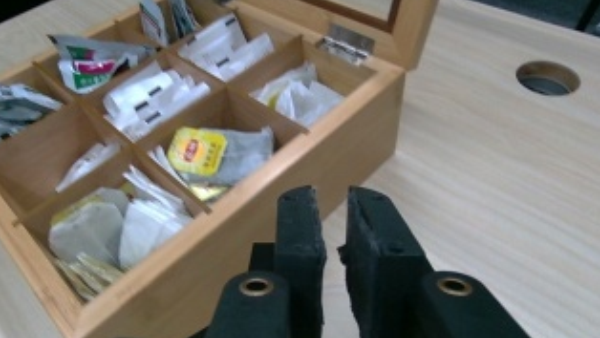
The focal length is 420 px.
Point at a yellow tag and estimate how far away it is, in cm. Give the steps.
Pixel: (199, 144)
Opposite edges: (172, 144), (220, 157)
Size in pixels = √((220 − 172)² + (157 − 144)²) = 50 px
Real size ≈ 3.0 cm
Depth = focal length × real size / size in pixels = 420 × 3.0 / 50 = 25.2 cm
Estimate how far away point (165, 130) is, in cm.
24.4
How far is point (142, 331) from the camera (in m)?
0.193
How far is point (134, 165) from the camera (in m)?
0.237
